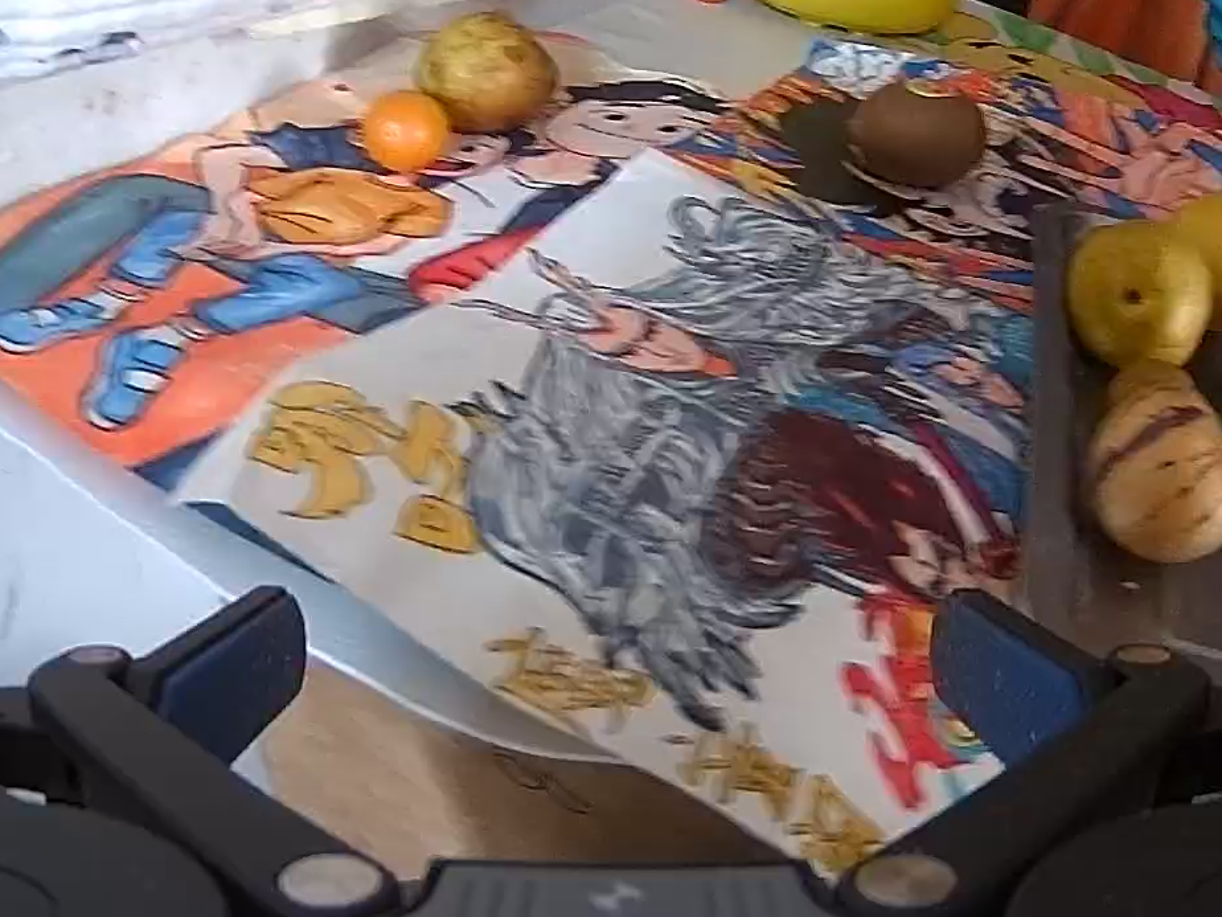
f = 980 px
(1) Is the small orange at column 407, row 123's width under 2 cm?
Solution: no
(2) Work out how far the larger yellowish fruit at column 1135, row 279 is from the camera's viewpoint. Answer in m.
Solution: That's 0.298 m.
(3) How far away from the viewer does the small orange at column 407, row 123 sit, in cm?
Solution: 37.1 cm.
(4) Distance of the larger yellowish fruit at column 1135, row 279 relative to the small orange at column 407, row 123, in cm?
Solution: roughly 27.5 cm
